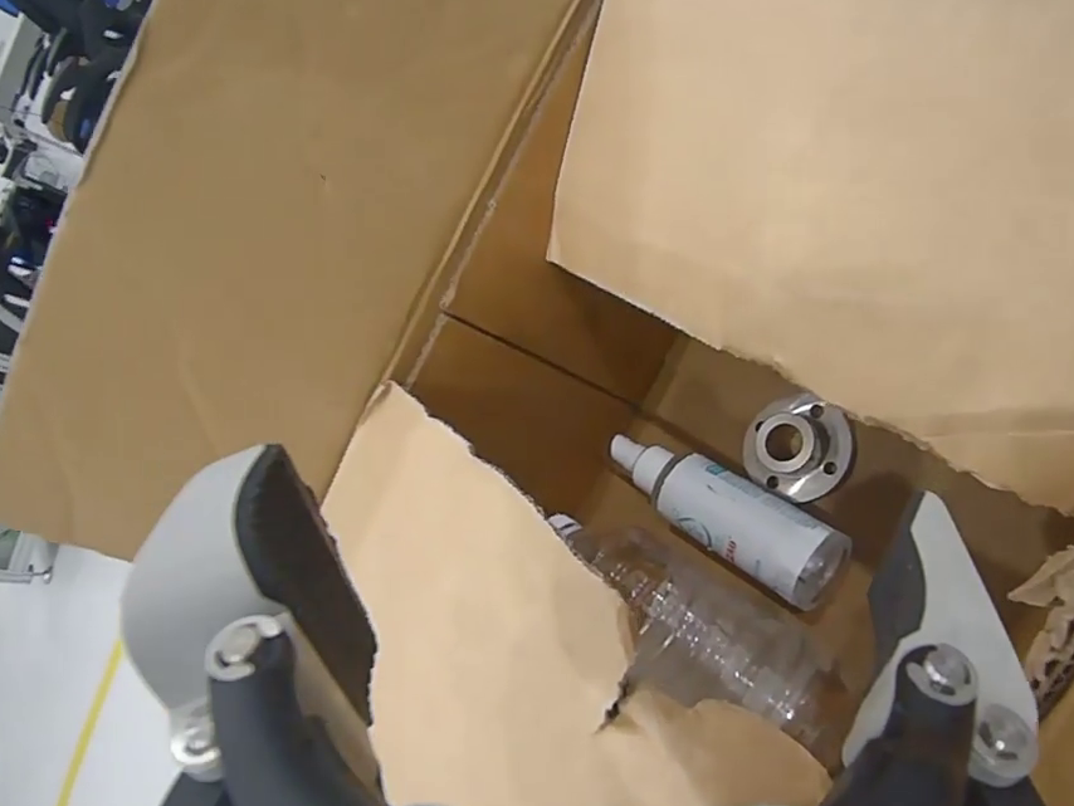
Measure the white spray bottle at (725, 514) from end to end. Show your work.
Actual size ≈ 13.7 cm
Opposite edges: (610, 446), (833, 579)
Size in pixels = √((833 - 610)² + (579 - 446)²) = 260 px
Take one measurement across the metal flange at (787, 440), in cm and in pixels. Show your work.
Actual size ≈ 5.3 cm
Opposite edges: (753, 423), (851, 472)
Size in pixels = √((851 - 753)² + (472 - 423)²) = 110 px
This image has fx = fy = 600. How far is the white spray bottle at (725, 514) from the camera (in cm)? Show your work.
Distance = focal length × actual size / size in pixels = 600 × 13.7 / 260 = 31.6 cm
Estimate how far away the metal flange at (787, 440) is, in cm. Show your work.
Distance = focal length × actual size / size in pixels = 600 × 5.3 / 110 = 28.9 cm
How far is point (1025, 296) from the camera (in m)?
0.137
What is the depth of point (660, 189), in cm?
21.5
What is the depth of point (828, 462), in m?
0.295
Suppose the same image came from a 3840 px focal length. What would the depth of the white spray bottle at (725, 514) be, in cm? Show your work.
Distance = focal length × actual size / size in pixels = 3840 × 13.7 / 260 = 202.3 cm
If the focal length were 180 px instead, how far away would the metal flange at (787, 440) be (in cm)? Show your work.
Distance = focal length × actual size / size in pixels = 180 × 5.3 / 110 = 8.7 cm
